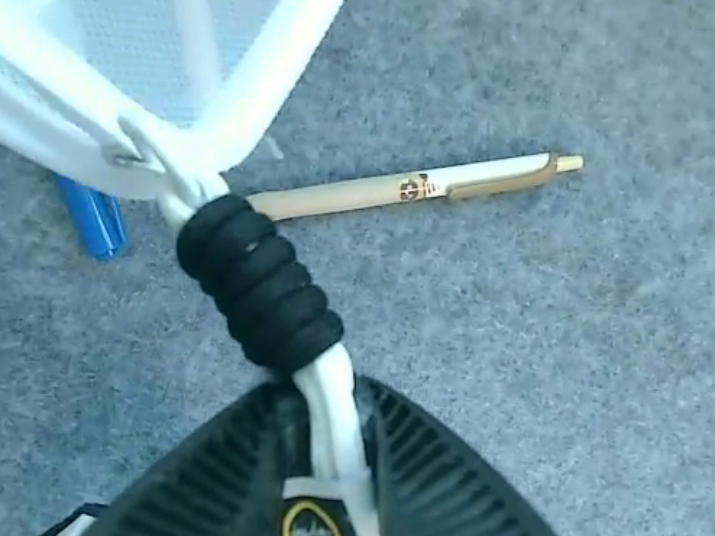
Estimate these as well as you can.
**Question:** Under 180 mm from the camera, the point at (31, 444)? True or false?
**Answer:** False.

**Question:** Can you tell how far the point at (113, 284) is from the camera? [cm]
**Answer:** 24.3

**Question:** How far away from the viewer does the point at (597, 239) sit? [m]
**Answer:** 0.273

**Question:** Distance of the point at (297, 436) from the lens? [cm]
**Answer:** 11.7

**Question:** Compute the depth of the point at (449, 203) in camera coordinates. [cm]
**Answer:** 26.3

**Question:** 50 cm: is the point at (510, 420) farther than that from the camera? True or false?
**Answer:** False.

